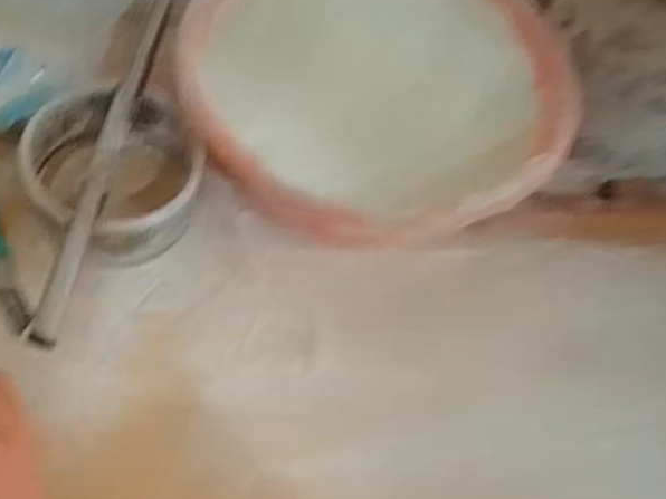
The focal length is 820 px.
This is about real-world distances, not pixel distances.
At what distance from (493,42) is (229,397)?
309mm

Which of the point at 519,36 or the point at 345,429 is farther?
the point at 519,36

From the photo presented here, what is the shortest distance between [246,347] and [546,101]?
0.26 metres

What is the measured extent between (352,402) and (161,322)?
140 millimetres

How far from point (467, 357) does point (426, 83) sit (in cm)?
19.2

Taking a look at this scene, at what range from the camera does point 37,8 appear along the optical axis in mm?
635

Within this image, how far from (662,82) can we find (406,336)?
0.23m

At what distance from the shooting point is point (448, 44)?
0.60 meters

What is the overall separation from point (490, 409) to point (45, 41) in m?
0.44

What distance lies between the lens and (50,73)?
631mm

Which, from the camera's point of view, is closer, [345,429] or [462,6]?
[345,429]

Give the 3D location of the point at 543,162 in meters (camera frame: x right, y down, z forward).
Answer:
(0.131, -0.056, 0.551)

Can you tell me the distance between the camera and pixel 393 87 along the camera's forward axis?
593 mm

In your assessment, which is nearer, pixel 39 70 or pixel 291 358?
pixel 291 358

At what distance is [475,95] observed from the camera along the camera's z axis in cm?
59.4

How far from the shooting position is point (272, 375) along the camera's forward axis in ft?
1.81

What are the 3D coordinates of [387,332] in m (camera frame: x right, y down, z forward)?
(0.035, 0.057, 0.582)

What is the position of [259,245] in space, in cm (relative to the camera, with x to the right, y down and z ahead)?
(-5.3, -0.3, 59.0)

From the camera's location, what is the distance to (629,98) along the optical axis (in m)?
0.59

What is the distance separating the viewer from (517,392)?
567 millimetres

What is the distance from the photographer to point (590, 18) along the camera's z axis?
22.77 inches
